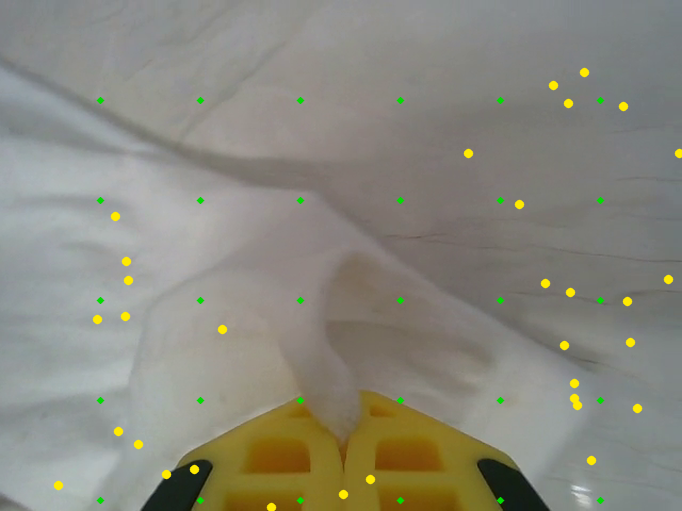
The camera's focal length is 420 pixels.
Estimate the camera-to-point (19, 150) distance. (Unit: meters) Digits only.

0.201

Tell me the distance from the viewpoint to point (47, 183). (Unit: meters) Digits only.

0.193

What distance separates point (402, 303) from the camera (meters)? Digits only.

0.155

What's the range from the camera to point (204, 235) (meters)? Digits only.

0.174

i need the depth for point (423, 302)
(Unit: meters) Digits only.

0.153

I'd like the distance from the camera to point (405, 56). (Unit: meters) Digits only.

0.157

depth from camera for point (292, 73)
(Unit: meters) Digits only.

0.169

